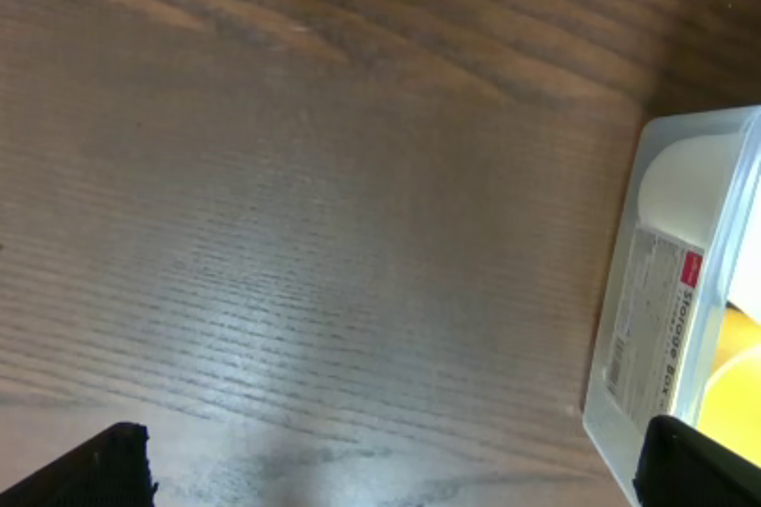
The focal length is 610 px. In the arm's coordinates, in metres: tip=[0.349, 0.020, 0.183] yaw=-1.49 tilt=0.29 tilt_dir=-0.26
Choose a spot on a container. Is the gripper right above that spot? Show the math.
Container: pixel (651, 320)
Going straight down, the gripper lands at: (339, 234)
Gap right in the image: about 0.125 m
Gap up in the image: about -0.026 m
Image right, in the arm's axes = (cos(yaw), sin(yaw)) = (cos(-1.49), sin(-1.49)) = (0.081, -0.997)
Image up, in the arm's axes = (-sin(yaw), cos(yaw)) = (0.997, 0.081)
Move = gap right * image right + gap up * image up = 0.125 * (0.081, -0.997) + (-0.026) * (0.997, 0.081) = (-0.016, -0.127) m
New position = tip + move = (0.349, 0.020) + (-0.016, -0.127) = (0.333, -0.107) m
Distance to move = sqrt((-0.016)^2 + (-0.127)^2) = 0.128 m
Lined up (within 0.02 m)? 0.128 >= 0.02, so no
